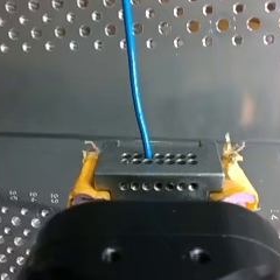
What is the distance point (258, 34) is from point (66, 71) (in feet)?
0.473

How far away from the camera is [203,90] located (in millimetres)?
249

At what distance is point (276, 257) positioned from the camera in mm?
74

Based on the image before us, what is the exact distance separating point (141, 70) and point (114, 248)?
19.8 centimetres

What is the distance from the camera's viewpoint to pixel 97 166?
121mm

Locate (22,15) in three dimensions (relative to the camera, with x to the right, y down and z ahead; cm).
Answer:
(-8.9, -9.5, 27.4)

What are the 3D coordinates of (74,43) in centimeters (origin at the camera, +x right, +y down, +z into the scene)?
(-5.0, -7.3, 27.0)

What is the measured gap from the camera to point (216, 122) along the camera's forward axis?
0.251 metres

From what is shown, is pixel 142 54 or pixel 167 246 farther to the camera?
pixel 142 54

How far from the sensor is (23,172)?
30.7 centimetres

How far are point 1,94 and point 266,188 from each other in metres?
0.223

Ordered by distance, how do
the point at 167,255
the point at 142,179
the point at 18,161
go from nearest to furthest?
the point at 167,255 < the point at 142,179 < the point at 18,161

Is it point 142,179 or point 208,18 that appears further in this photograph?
point 208,18

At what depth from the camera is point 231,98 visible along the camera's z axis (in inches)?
9.63

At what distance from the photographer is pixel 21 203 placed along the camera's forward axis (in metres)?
0.316

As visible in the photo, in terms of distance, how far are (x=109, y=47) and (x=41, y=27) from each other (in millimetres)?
56

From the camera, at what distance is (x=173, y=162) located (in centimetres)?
12.1
